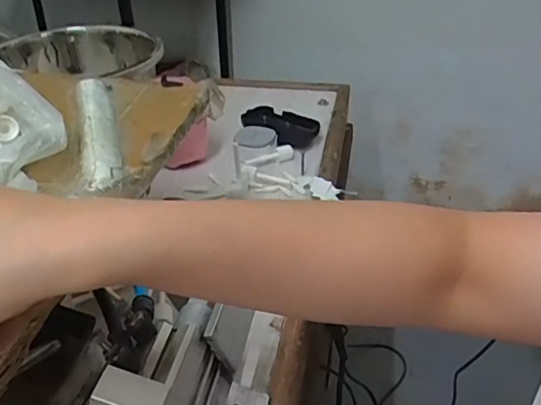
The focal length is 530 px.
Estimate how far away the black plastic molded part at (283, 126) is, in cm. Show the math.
Edges: (241, 115), (315, 138)
Physical size ≈ 10.8 cm
Size in the image = sqrt((315 - 241)^2 + (138 - 115)^2) = 77 px
Depth = focal length * physical size / size in the image = 530 * 10.8 / 77 = 74.3 cm
